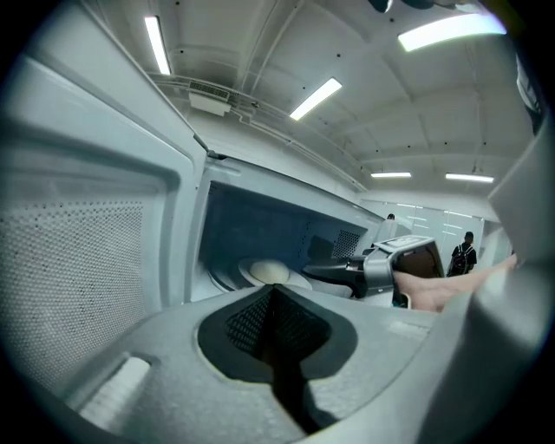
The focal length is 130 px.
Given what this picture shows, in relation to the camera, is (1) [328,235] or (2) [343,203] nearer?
(2) [343,203]

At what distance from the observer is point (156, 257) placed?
91 mm

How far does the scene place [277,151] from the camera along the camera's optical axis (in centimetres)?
350.2

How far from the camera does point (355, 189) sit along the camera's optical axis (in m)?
4.657

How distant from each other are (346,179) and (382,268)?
16.605 feet

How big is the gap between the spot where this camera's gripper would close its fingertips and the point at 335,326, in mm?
63

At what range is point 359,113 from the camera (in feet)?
7.524

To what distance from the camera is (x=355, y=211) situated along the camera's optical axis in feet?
0.687

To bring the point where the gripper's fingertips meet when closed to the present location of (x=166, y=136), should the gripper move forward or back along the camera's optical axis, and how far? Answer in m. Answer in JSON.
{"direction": "back", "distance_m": 0.050}

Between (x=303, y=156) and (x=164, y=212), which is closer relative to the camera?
(x=164, y=212)

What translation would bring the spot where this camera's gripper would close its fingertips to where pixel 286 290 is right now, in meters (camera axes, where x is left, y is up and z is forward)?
(0.000, 0.000, -0.016)

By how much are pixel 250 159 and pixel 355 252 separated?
362.2 cm

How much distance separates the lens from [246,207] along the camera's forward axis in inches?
16.36

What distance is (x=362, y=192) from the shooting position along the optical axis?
4.669 meters

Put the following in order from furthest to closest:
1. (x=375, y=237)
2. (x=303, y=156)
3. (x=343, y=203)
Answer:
(x=303, y=156) → (x=375, y=237) → (x=343, y=203)

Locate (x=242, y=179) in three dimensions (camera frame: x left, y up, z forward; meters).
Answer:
(0.042, 0.051, 0.154)

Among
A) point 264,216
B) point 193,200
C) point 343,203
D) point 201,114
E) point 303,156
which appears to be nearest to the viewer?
point 193,200

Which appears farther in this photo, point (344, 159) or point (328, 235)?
point (344, 159)

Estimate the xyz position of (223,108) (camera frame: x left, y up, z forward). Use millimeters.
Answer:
(1268, 2683, 2442)

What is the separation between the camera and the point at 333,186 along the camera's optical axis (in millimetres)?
4322

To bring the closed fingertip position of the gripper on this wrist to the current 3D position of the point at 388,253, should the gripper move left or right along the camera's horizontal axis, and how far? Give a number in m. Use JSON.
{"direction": "right", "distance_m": 0.125}

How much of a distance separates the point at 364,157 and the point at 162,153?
5.407 metres

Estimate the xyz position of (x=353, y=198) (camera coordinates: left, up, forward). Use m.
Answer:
(-3.027, 0.889, 4.685)

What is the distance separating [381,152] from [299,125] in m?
2.755

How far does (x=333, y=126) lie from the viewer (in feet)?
10.014

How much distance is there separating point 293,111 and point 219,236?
2858 mm

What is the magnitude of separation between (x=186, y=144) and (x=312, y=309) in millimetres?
148
